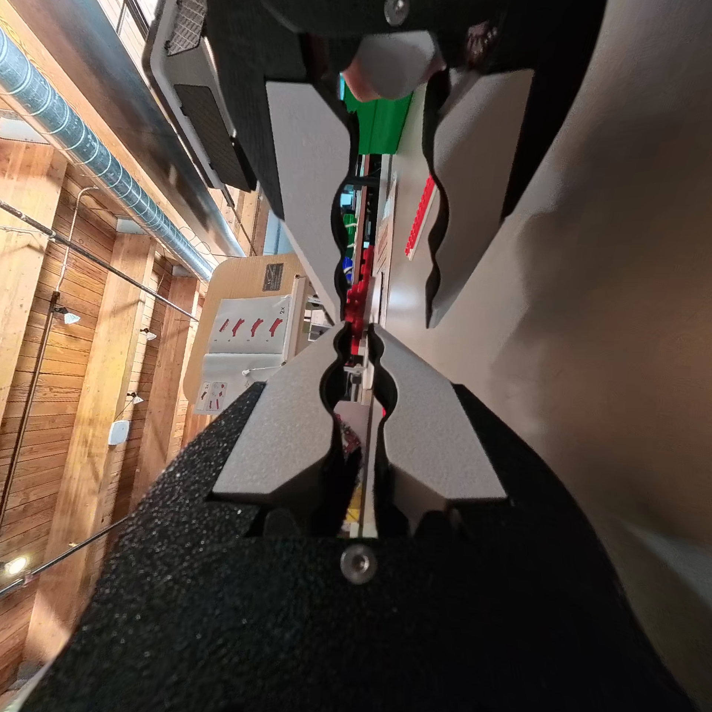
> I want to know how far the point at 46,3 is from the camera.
171.4 cm.
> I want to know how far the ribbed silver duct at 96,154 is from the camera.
207.6 cm.
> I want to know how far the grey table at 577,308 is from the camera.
10.3 cm.
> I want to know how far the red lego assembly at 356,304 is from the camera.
15.0 cm.
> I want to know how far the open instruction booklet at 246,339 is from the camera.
60.0 cm.
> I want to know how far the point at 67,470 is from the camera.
302.0 cm.
